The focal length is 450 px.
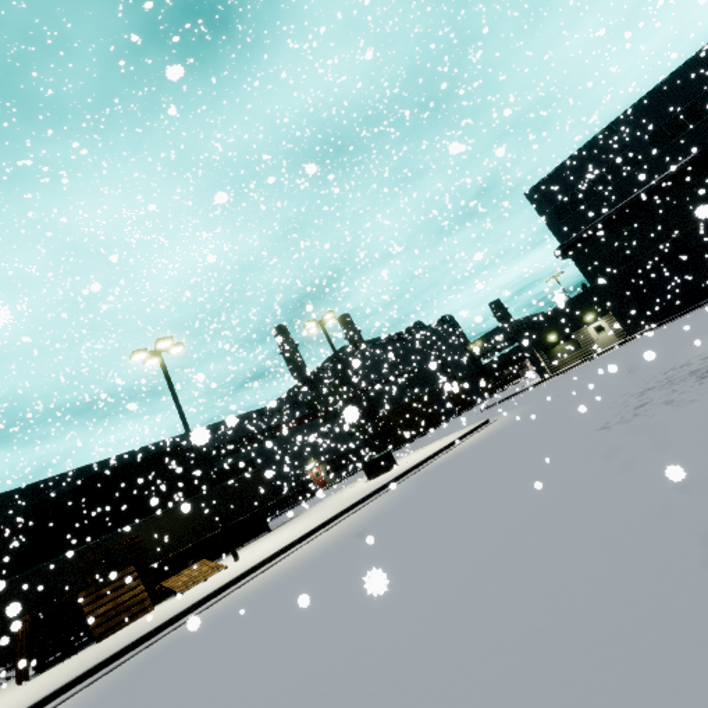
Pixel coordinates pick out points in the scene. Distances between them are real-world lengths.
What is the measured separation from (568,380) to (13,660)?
36196 mm

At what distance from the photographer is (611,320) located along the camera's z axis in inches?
1493

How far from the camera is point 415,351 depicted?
75.2 meters

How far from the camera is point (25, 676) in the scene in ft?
48.2

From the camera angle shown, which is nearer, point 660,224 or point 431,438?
point 660,224

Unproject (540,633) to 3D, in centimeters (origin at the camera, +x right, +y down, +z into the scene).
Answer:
(141, 213, 369)

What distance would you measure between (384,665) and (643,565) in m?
2.42

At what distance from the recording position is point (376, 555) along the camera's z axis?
8814 millimetres

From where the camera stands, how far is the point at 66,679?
36.1 ft

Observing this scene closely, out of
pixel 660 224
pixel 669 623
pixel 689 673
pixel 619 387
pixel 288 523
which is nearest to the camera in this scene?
pixel 689 673

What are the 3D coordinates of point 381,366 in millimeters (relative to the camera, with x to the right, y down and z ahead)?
(3970, 1699, 68068)

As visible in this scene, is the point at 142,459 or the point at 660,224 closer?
the point at 142,459

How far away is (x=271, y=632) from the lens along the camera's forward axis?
7279 millimetres

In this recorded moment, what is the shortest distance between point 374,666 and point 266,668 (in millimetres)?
2167

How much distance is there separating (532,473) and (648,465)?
3006mm

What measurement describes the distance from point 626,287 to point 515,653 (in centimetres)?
3966

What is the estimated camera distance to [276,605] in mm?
8875

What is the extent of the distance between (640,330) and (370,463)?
84.9 ft

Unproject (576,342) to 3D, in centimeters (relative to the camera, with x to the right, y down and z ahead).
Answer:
(1927, -112, 4015)

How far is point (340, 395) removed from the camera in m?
59.2

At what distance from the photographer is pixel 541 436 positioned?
42.1 ft

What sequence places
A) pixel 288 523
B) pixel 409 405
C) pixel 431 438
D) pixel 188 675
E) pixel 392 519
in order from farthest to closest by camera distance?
pixel 409 405 → pixel 431 438 → pixel 288 523 → pixel 392 519 → pixel 188 675

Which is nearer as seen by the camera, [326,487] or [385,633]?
[385,633]
